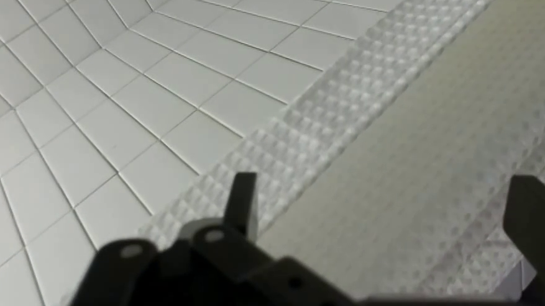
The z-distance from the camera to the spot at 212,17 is 93 cm.
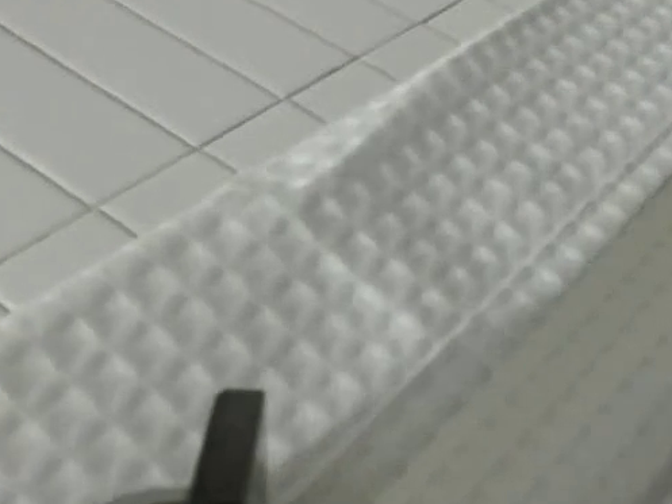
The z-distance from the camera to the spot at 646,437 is 22 cm.
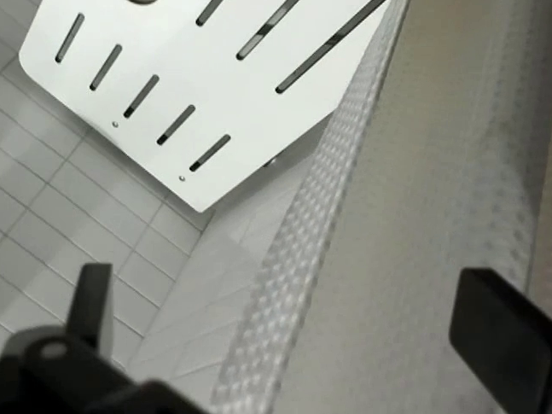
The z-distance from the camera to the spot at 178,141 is 132 cm.
